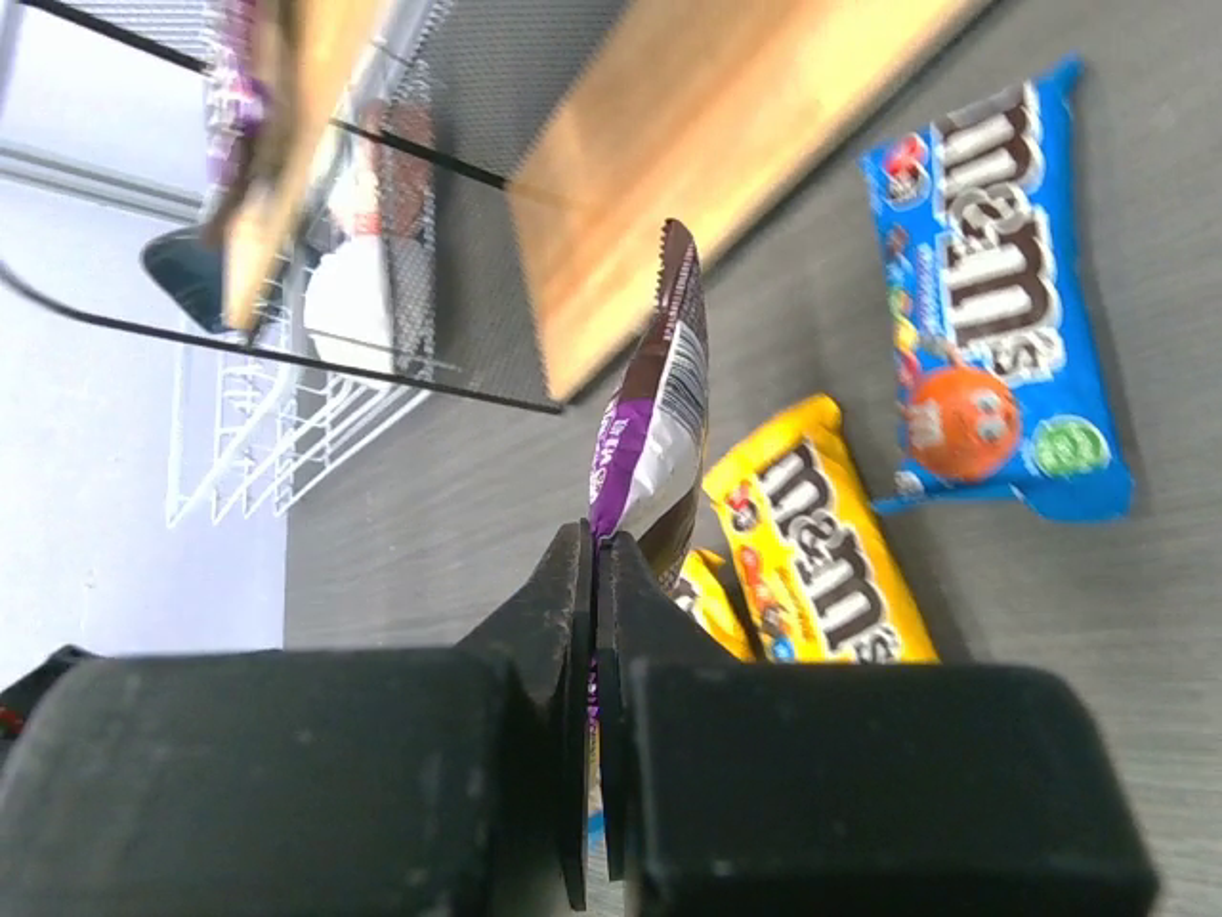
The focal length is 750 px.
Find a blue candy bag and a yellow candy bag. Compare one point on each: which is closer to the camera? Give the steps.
Blue candy bag: at (1003, 400), depth ~ 19.7 cm
Yellow candy bag: at (829, 600), depth ~ 23.5 cm
Depths: 19.7 < 23.5
Closer: blue candy bag
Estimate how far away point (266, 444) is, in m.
0.827
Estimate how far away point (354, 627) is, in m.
0.608
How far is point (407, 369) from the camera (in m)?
0.484
